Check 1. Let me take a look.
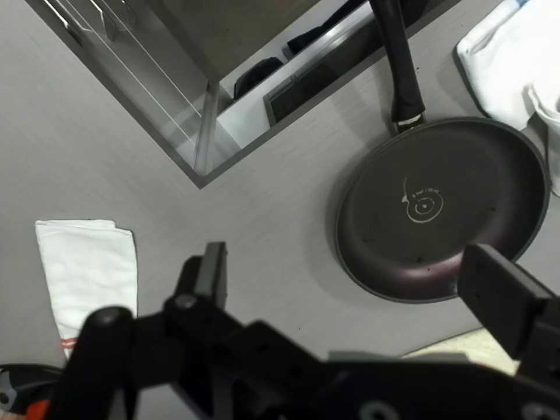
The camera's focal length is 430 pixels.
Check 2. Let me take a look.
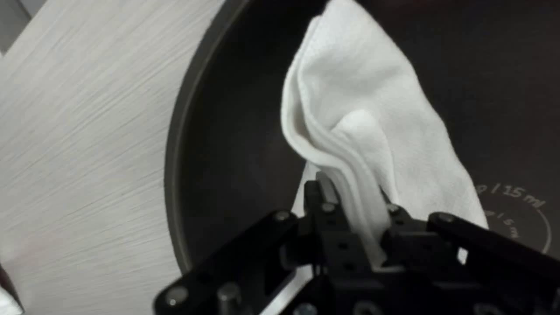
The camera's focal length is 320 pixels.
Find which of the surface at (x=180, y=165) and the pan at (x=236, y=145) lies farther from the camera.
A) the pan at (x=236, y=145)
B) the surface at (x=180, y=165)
A

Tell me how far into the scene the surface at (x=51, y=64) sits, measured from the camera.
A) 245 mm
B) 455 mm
A

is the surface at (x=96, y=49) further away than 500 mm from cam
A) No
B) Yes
A

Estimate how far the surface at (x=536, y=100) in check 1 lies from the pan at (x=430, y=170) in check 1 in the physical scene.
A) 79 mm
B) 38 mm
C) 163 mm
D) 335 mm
C

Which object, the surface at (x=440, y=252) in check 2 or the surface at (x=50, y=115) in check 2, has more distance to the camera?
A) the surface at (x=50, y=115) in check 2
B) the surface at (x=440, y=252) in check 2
A

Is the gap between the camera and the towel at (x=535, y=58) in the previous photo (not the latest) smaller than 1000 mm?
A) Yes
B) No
A

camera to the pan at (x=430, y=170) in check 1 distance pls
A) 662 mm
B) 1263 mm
A

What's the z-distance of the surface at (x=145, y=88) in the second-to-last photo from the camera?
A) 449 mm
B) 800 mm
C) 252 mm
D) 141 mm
B

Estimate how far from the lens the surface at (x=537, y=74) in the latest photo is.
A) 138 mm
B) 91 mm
A

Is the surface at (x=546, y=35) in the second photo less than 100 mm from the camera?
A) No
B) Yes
A

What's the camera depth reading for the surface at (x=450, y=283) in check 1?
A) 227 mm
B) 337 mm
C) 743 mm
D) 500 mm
C

